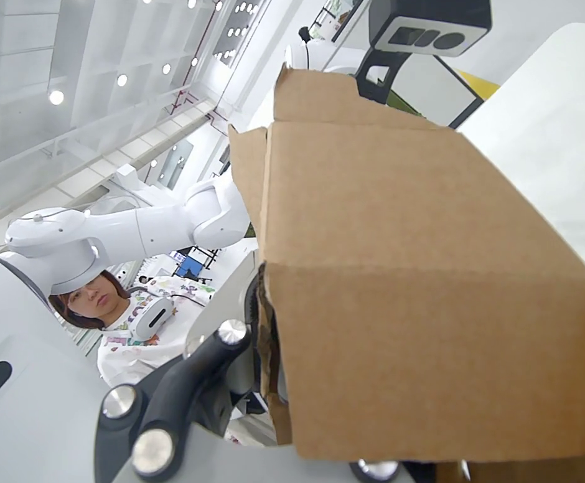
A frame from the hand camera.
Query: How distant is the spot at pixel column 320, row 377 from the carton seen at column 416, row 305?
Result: 1.1 inches
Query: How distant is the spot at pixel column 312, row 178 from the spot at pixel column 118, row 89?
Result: 257.9 inches
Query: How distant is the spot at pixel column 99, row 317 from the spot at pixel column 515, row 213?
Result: 41.7 inches
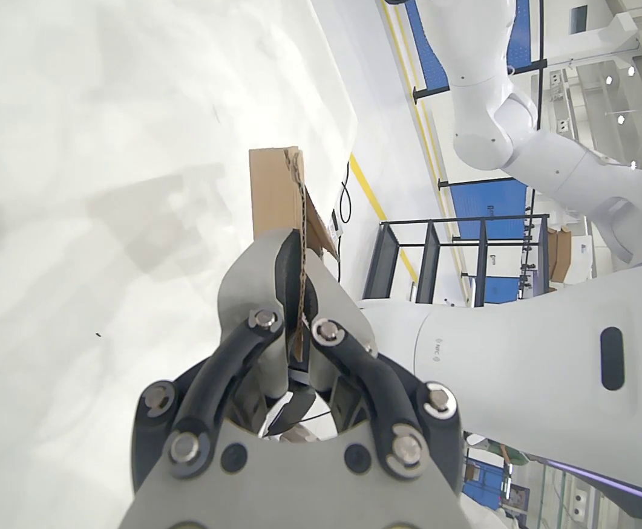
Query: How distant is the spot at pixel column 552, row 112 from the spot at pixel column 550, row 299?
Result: 198.9 inches
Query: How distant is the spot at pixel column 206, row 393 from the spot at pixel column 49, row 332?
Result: 8.7 inches
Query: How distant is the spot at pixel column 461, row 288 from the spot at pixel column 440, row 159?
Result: 81.7 inches
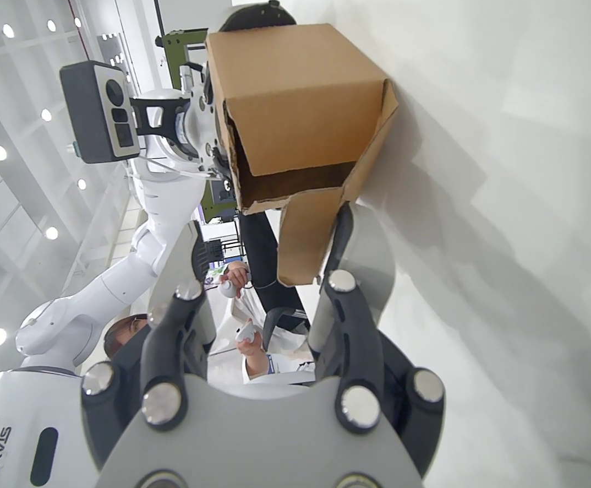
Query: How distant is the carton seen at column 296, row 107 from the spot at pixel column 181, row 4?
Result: 61.2 inches
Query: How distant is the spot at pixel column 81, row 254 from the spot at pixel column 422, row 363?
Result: 241.1 inches
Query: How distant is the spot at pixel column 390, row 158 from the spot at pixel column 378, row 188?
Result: 0.8 inches
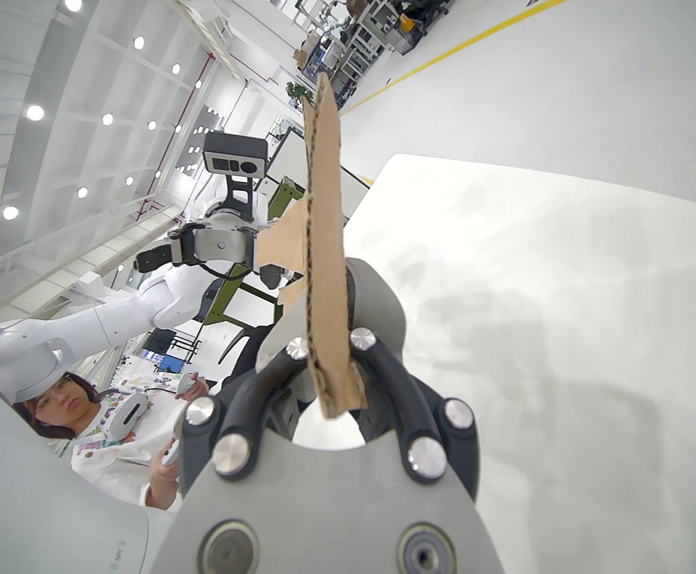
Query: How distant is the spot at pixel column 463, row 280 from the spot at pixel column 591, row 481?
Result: 8.0 inches
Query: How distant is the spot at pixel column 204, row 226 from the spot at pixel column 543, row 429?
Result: 14.2 inches
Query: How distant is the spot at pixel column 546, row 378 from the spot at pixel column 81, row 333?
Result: 28.0 inches
